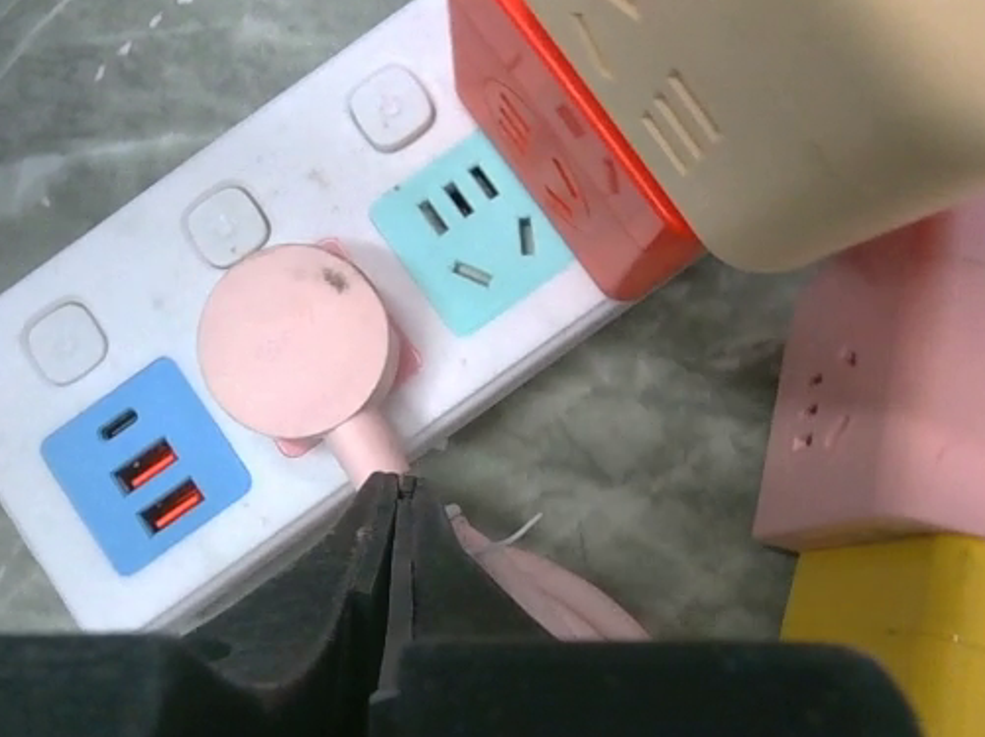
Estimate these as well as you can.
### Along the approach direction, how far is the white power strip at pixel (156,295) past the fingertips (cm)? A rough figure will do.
5 cm

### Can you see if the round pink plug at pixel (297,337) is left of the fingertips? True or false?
true

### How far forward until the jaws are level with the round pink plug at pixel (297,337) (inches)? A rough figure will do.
1 in

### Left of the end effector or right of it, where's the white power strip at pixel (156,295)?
left

